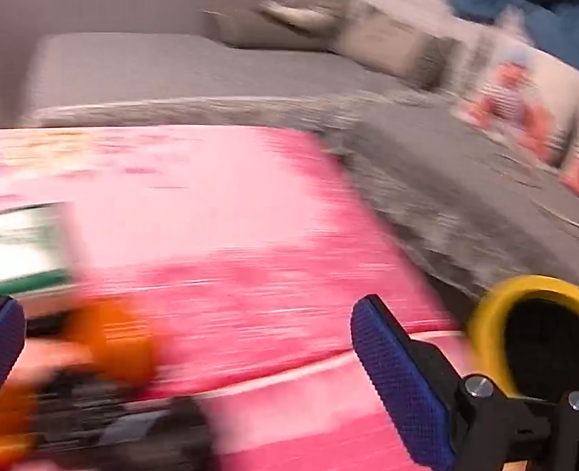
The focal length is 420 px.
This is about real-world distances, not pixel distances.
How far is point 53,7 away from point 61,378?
1.802 metres

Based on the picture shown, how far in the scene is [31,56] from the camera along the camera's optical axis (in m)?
1.452

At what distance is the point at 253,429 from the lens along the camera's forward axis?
0.747 ft

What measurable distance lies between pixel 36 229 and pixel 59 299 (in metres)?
0.055

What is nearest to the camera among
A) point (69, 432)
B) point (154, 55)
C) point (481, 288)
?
point (69, 432)

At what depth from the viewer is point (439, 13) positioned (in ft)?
5.151

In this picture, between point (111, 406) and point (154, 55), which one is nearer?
point (111, 406)

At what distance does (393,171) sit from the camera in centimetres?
112.3

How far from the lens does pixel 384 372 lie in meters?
0.101

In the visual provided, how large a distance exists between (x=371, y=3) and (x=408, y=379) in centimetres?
212.3

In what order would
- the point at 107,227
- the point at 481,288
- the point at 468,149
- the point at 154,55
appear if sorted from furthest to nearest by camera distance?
the point at 154,55 → the point at 468,149 → the point at 481,288 → the point at 107,227

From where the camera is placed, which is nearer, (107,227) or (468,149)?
(107,227)

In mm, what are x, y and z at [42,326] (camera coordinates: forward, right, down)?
(236, -158, 65)

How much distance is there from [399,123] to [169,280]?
0.992 m

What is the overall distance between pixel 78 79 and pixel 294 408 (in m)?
1.126

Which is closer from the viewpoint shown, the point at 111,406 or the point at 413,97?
the point at 111,406

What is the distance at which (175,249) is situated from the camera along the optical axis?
34.2cm

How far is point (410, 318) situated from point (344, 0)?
1.945 metres

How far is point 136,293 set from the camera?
297 millimetres

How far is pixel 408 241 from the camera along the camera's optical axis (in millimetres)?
1110

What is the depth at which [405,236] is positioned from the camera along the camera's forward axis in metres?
1.119

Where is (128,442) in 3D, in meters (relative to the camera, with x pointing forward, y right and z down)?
(0.173, -0.071, 0.103)

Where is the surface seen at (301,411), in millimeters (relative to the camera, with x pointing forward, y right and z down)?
(242, 12, 108)
